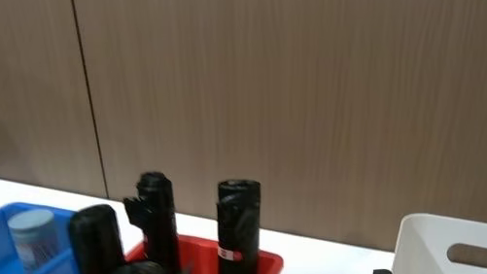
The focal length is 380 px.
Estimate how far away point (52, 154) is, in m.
0.713
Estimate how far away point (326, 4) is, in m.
0.479
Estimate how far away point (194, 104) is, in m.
0.587
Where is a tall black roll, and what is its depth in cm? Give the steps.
Location: (239, 194)
Opposite edges: (219, 252), (258, 252)
Size in pixels = 258 - 219 = 39 px
True size ≈ 4.1 cm
Depth = focal length × true size / size in pixels = 380 × 4.1 / 39 = 39.9 cm
